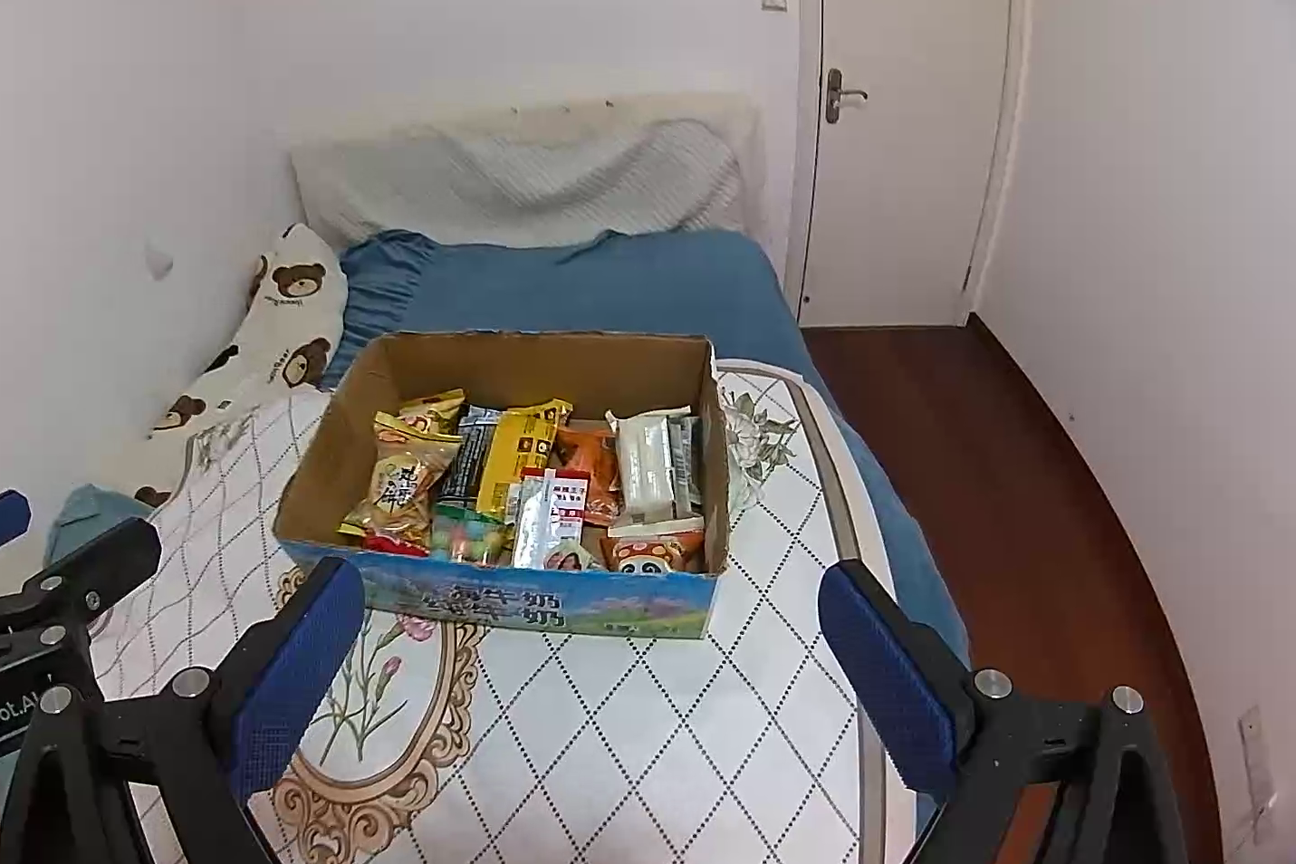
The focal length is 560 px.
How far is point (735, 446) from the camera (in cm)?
54.3
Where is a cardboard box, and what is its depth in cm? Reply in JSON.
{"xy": [595, 370], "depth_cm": 53.3}
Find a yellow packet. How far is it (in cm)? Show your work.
Location: (525, 431)
Opposite edges: (491, 442), (545, 467)
Size in pixels = √((545 − 491)² + (467 − 442)²) = 60 px
True size ≈ 5.5 cm
Depth = focal length × true size ÷ size in pixels = 560 × 5.5 ÷ 60 = 51.3 cm
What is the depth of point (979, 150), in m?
1.505
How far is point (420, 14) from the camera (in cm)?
130.8
